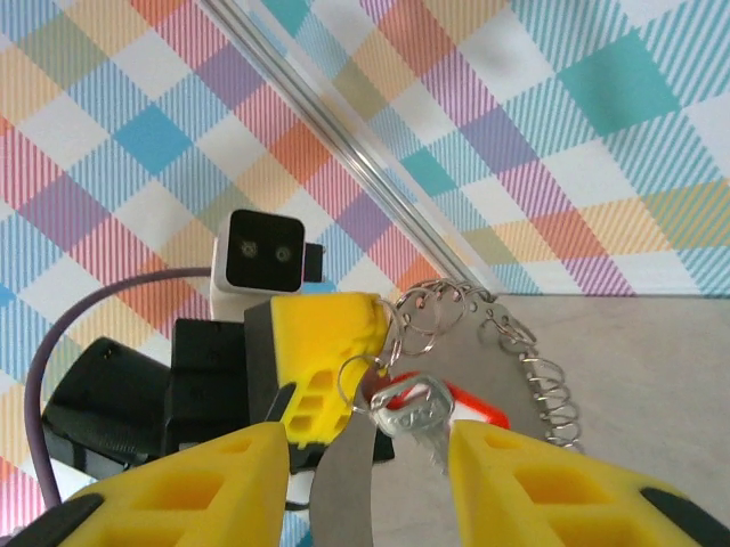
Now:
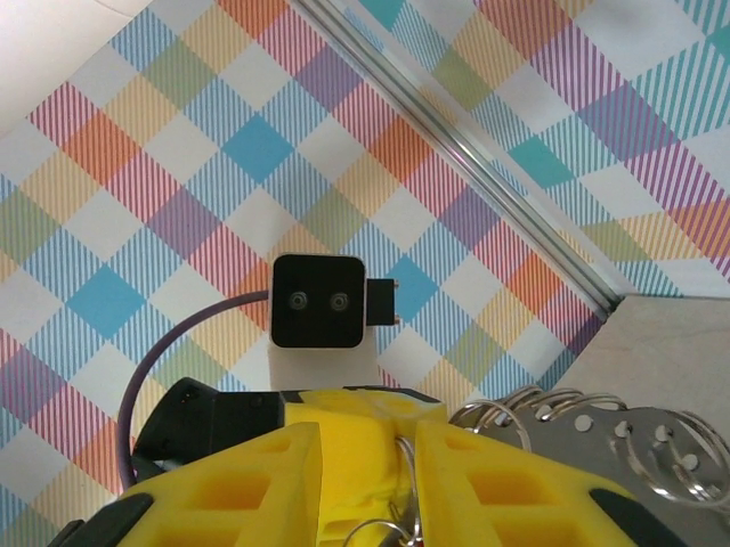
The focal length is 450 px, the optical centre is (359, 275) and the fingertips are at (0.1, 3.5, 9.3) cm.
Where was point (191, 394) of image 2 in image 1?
[112, 351]
